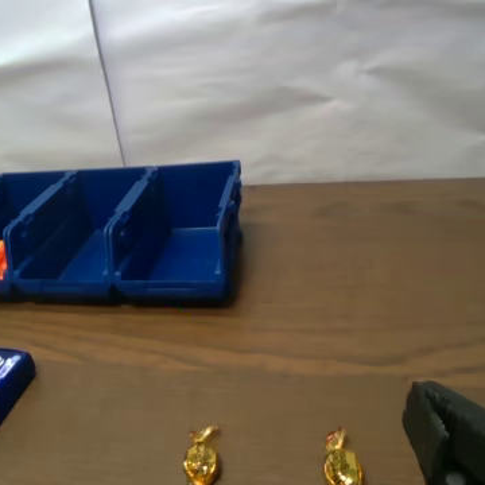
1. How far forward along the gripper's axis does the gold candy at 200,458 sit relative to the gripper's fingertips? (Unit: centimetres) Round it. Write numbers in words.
Ten centimetres.
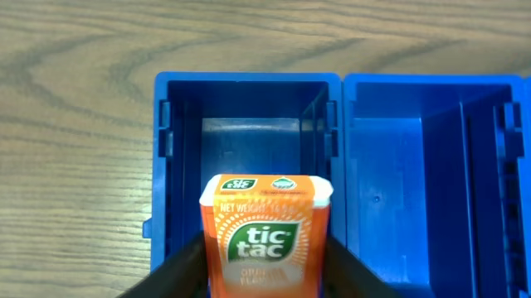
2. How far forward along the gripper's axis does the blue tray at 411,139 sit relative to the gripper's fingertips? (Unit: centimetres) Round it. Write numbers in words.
Fourteen centimetres.
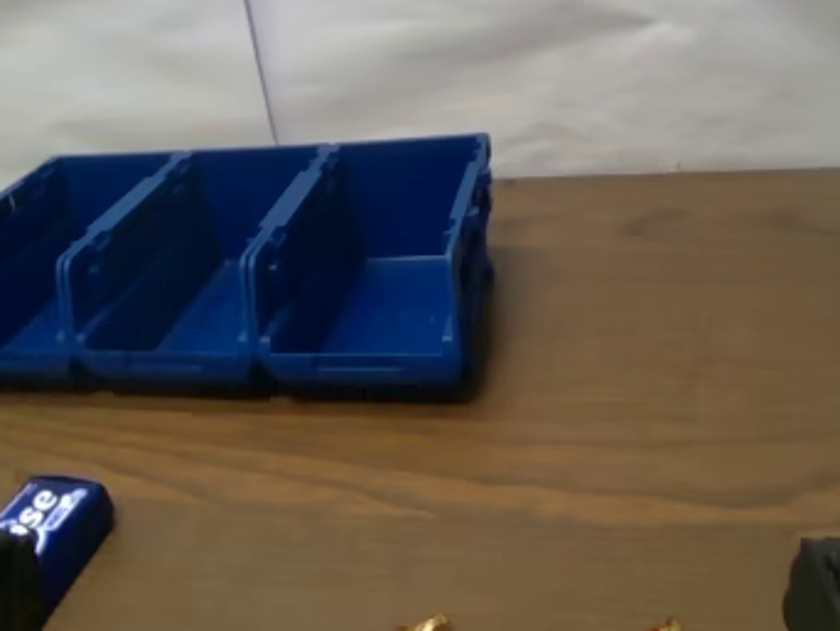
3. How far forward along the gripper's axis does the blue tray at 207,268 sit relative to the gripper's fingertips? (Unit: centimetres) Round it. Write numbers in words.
Thirty-nine centimetres.
